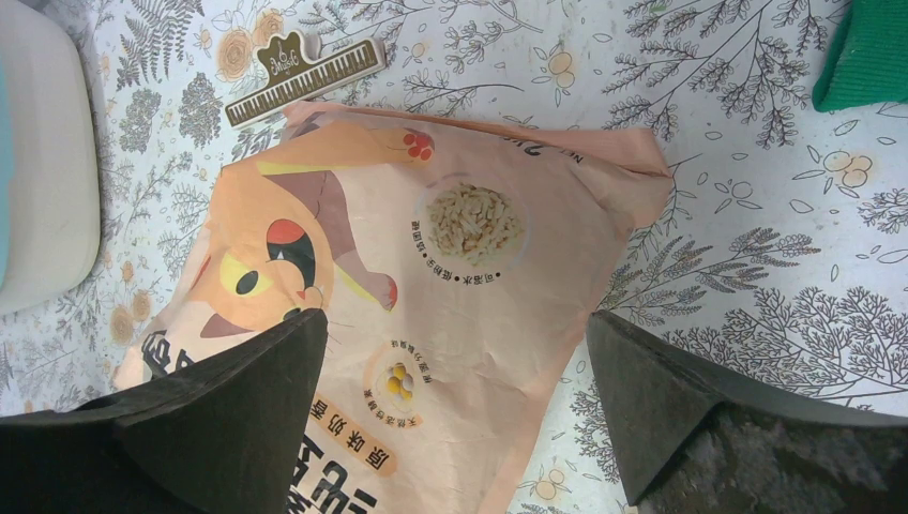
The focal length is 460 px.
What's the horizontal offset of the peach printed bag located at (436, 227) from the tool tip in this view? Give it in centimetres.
0.9 centimetres left
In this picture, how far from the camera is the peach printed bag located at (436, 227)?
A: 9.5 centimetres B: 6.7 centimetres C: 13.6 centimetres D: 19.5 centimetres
D
